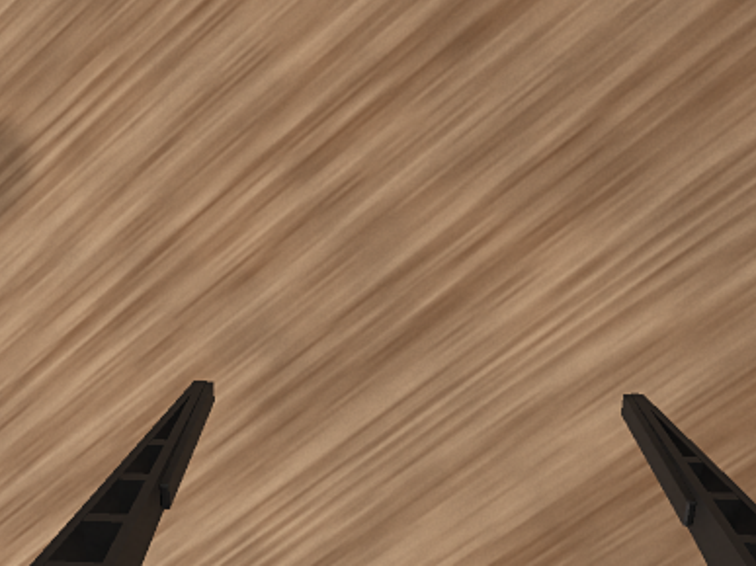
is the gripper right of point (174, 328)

Yes.

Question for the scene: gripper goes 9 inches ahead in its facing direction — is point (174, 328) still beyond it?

No.

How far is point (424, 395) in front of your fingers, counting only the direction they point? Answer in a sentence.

Along where the gripper points, the separation between its tips and point (424, 395) is 8.8 centimeters.

